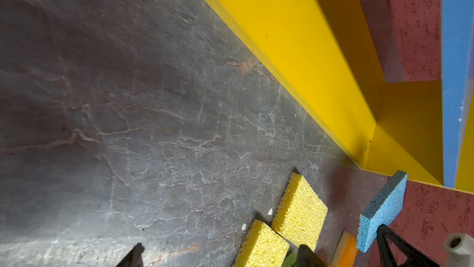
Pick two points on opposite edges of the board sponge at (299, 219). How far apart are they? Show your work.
Actual size ≈ 7.3 cm
Edge pixels: (291, 241), (312, 189)
Size in the image = √((312 − 291)² + (241 − 189)²) = 56 px
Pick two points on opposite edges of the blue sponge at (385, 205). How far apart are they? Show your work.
Actual size ≈ 13.1 cm
Edge pixels: (357, 242), (407, 179)
Size in the image = √((407 − 357)² + (242 − 179)²) = 80 px
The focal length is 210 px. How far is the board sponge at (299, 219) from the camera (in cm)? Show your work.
Distance = focal length × actual size / size in the image = 210 × 7.3 / 56 = 27.4 cm
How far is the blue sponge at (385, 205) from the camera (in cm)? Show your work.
Distance = focal length × actual size / size in the image = 210 × 13.1 / 80 = 34.4 cm
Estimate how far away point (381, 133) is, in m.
0.458
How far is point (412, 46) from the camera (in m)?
0.558
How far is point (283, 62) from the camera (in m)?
0.222
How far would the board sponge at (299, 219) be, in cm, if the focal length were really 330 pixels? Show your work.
Distance = focal length × actual size / size in the image = 330 × 7.3 / 56 = 43.0 cm
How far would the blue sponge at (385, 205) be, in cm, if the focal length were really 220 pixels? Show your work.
Distance = focal length × actual size / size in the image = 220 × 13.1 / 80 = 36.0 cm
